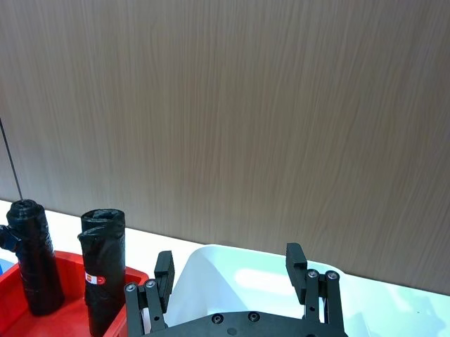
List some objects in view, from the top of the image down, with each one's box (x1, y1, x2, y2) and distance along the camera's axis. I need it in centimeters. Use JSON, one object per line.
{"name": "black plastic bag roll", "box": [0, 199, 64, 316], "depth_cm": 32.1}
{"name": "black plastic bag roll", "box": [78, 209, 125, 337], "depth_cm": 30.1}
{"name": "white plastic bin", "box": [165, 245, 370, 337], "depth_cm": 36.7}
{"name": "red plastic bin", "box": [0, 251, 148, 337], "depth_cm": 36.7}

